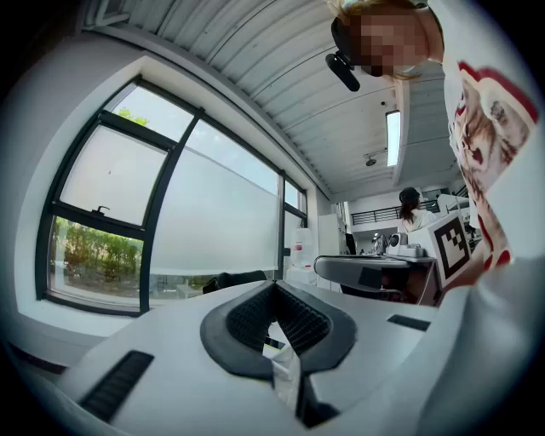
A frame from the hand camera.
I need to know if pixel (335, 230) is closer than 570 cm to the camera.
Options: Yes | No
Yes
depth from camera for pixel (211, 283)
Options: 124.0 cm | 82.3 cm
82.3 cm
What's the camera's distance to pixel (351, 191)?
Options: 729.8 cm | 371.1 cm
371.1 cm
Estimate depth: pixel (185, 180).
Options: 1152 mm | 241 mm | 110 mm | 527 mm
1152 mm
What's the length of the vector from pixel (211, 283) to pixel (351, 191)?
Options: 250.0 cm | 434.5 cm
434.5 cm
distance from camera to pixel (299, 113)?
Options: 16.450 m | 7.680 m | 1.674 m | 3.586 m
1.674 m
